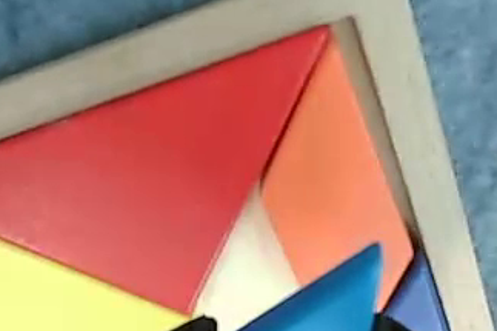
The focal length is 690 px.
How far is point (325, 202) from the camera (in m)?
0.141
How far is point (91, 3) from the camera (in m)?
0.135
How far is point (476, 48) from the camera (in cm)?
13.6
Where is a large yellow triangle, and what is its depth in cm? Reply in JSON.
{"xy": [54, 328], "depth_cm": 15.6}
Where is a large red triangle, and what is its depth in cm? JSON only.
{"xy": [128, 190], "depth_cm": 14.1}
